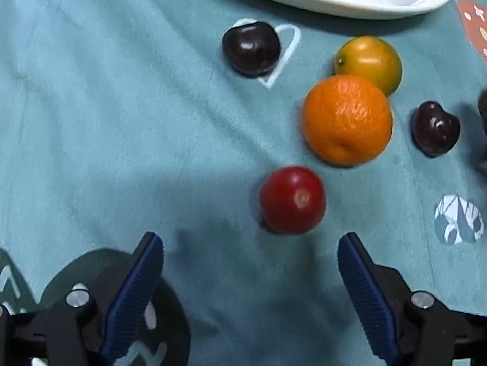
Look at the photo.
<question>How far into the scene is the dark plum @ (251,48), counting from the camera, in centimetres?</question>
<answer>Approx. 16.1 cm.</answer>
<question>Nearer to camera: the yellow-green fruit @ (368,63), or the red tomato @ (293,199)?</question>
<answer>The red tomato.</answer>
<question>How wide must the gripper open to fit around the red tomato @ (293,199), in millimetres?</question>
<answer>Approx. 29 mm.</answer>
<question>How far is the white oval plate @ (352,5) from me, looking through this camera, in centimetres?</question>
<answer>Approx. 15.8 cm.</answer>
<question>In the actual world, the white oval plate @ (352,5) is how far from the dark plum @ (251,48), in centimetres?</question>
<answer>Approx. 6.3 cm.</answer>
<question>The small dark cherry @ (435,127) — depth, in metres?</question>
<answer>Approx. 0.161 m.</answer>
